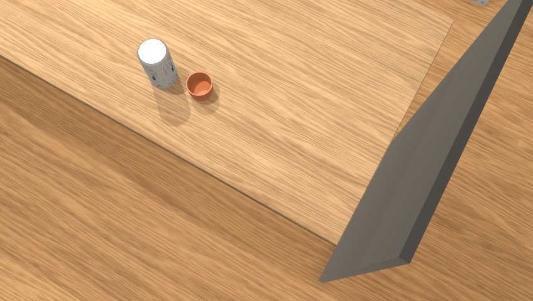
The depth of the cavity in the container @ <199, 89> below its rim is 3.8 cm.
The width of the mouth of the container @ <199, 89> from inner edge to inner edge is 5.5 cm.
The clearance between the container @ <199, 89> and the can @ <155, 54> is 3.4 cm.
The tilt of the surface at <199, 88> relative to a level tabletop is 0 degrees.
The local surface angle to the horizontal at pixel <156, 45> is 0 degrees.
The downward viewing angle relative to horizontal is 73 degrees.
